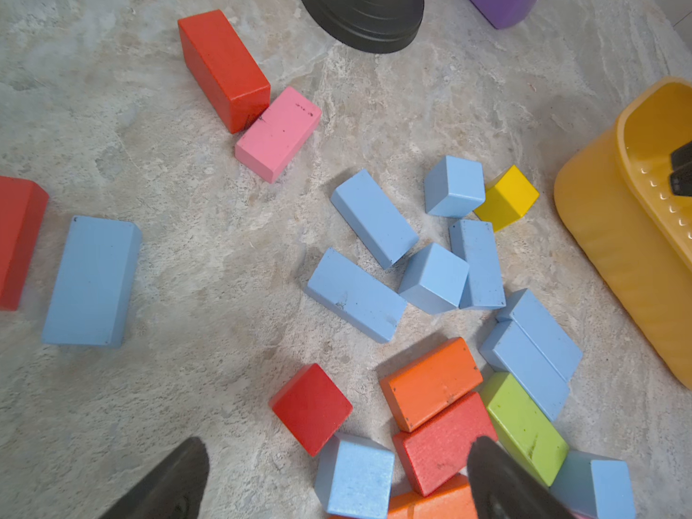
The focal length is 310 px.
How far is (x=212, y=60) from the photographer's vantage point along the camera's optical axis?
18.3cm

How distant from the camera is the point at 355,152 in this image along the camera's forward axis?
23.0 centimetres

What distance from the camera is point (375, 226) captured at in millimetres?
201

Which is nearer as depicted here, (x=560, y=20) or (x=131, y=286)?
(x=131, y=286)

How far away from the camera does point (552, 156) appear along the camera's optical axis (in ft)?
0.953

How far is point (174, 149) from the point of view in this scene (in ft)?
0.625

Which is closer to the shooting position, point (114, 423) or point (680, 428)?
point (114, 423)

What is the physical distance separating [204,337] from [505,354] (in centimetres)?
18.3

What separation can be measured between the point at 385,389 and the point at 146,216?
0.540 feet

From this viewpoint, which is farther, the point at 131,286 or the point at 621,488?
the point at 621,488

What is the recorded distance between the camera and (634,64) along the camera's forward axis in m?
0.375

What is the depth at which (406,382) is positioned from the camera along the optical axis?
179mm

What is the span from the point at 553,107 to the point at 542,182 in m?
0.087

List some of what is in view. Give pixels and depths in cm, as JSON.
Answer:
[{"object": "blue cube", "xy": [353, 475], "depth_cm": 14.6}]

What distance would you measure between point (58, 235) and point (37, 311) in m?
0.037

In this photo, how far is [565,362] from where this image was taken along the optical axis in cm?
21.5

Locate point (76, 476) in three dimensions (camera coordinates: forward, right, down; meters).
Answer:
(0.136, -0.121, 0.091)

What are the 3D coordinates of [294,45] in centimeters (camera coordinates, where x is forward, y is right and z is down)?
(24.0, -3.9, -15.0)
